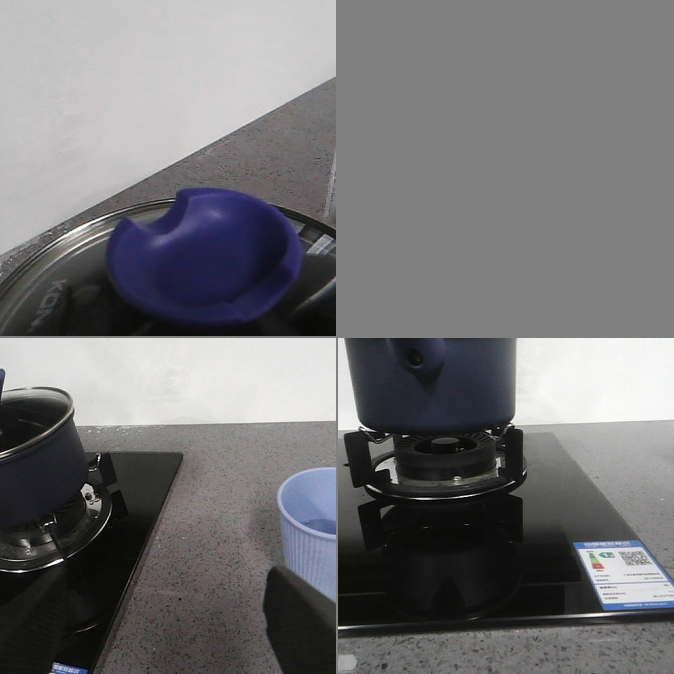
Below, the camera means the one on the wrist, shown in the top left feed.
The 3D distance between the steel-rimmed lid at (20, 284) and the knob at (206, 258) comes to 10 cm.
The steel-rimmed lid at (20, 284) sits 22 cm from the camera.
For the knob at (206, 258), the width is 6 cm.
